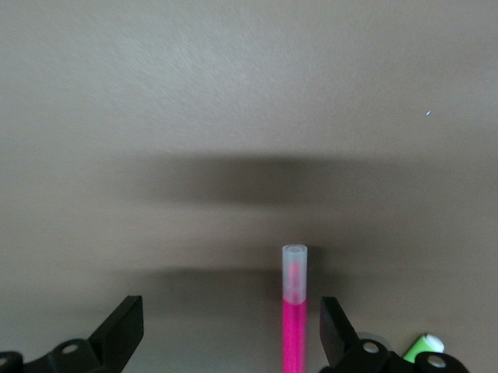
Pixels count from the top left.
The pink marker seen at (292, 311) lies roughly 5.2 centimetres from the fingertips.
